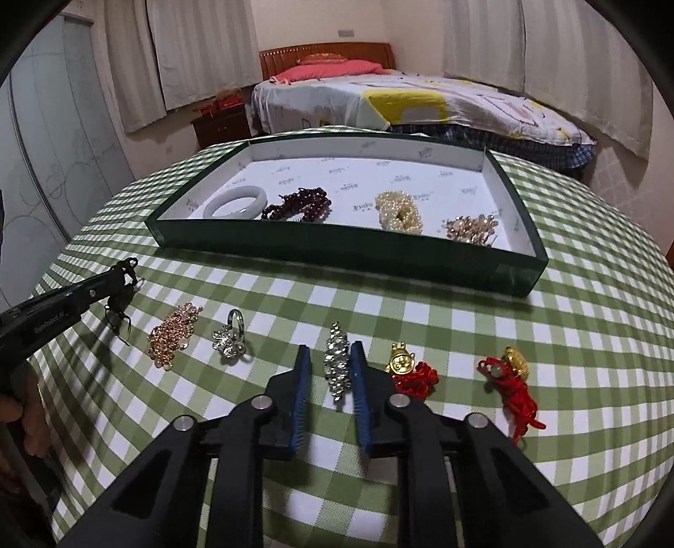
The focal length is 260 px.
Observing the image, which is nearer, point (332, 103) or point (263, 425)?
point (263, 425)

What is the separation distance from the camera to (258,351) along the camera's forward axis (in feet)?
0.447

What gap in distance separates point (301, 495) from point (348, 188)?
0.817 ft

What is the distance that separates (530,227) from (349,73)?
6.953 feet

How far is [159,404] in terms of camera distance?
0.116 meters

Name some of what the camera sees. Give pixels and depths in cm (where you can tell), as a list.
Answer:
- crystal ring [231, 342]
- pale bangle [236, 202]
- pearl bracelet [398, 211]
- shallow green tray [350, 257]: 16.1 cm
- long rhinestone brooch [338, 365]: 11.8 cm

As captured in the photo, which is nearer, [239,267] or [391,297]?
[391,297]

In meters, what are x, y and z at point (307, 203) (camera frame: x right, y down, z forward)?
(-0.018, -0.075, 0.218)

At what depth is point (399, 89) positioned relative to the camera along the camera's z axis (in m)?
0.454

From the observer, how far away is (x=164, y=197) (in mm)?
323

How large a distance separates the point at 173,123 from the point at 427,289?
263.2 centimetres

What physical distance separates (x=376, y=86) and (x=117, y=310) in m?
0.710

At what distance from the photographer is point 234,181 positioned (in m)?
0.302

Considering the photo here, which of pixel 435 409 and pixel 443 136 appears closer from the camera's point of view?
pixel 435 409

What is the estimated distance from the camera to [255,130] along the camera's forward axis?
2086 millimetres

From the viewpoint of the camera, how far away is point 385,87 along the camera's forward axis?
501 millimetres

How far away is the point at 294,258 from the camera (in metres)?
0.178

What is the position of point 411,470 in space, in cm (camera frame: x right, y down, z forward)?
(1.8, 3.9, 4.4)
